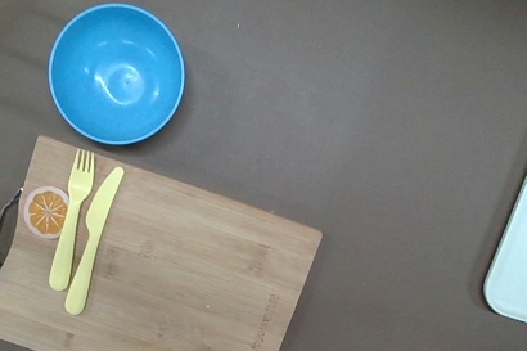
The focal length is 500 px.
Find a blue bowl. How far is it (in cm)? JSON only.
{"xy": [117, 67], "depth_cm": 52.5}
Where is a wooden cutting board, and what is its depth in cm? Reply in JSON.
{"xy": [201, 273], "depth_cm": 55.6}
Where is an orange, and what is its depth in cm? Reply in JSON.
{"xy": [43, 211], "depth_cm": 54.7}
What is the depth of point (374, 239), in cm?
56.2
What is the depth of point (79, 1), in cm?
52.9
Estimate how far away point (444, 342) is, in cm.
57.8
